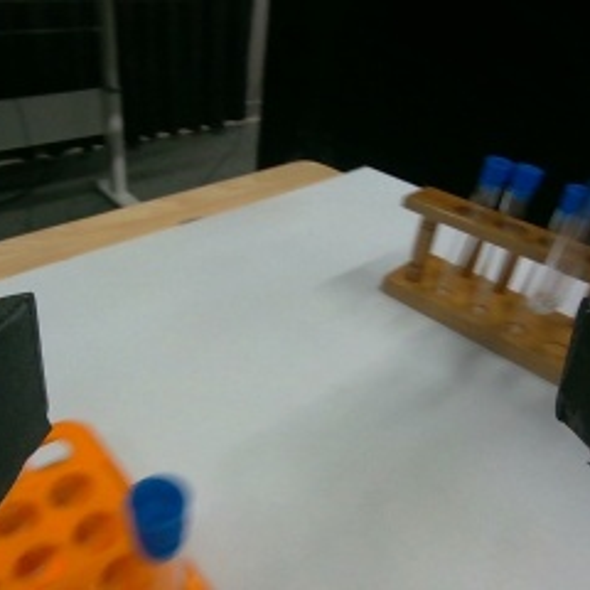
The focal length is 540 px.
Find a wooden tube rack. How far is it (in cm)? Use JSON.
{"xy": [524, 335], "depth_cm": 38.1}
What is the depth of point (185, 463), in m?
0.289
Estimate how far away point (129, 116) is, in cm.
229.4
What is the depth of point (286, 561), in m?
0.248
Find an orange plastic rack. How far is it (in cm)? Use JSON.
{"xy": [52, 544], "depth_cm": 19.8}
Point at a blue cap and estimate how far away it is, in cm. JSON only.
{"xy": [153, 497], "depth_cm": 13.9}
